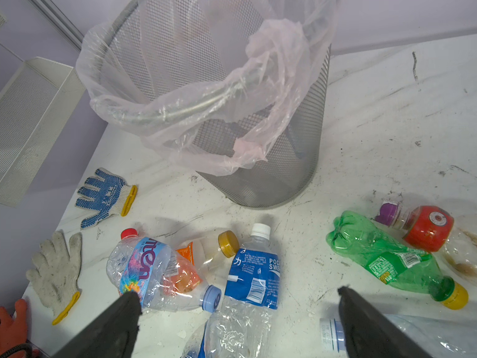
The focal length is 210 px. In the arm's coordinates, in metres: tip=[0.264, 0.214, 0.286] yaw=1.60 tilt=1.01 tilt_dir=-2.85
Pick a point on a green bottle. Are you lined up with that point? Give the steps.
Green bottle: pixel (406, 267)
Going straight down, the gripper lands at: (301, 299)
Offset right in the image ≈ 0.134 m
Offset up in the image ≈ 0.032 m
Image right, in the arm's axes = (cos(yaw), sin(yaw)) = (cos(1.60), sin(1.60)) = (-0.029, 1.000)
Image up, in the arm's axes = (-sin(yaw), cos(yaw)) = (-1.000, -0.029)
Move = offset right × image right + offset up × image up = 0.134 × (-0.029, 1.000) + 0.032 × (-1.000, -0.029) = (-0.036, 0.133) m
Target = tip + move = (0.264, 0.214) + (-0.036, 0.133) = (0.228, 0.347) m
Distance to move = √((-0.036)² + 0.133²) = 0.138 m
Lined up (within 0.02 m)? 0.138 ≥ 0.02, so no
